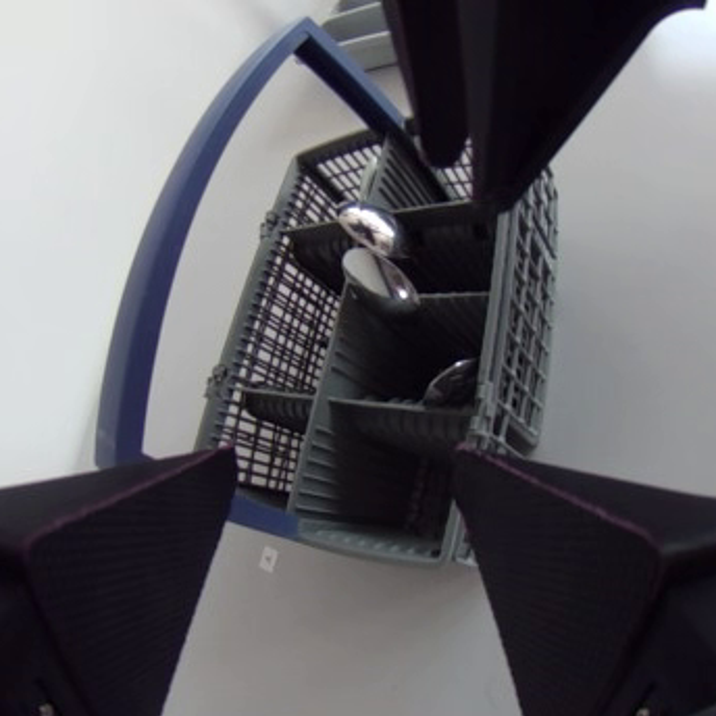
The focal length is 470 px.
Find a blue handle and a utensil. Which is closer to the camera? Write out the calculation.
Blue handle: at (302, 40), depth ≈ 16.9 cm
Utensil: at (386, 290), depth ≈ 21.2 cm
Comparison: 16.9 < 21.2
Answer: blue handle
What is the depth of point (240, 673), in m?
0.29
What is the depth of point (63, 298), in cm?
54.6
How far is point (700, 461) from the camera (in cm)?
19.3
